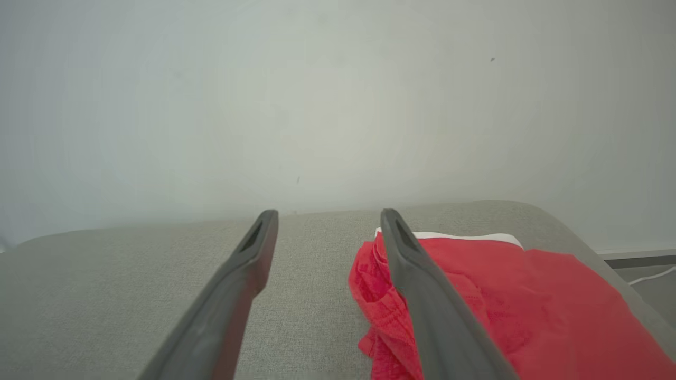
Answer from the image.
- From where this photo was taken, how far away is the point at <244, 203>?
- 60.2 centimeters.
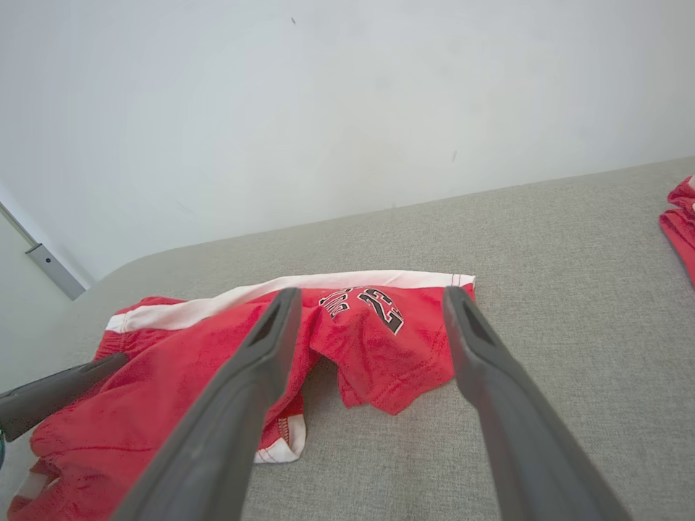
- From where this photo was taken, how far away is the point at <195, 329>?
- 25.1 centimeters.
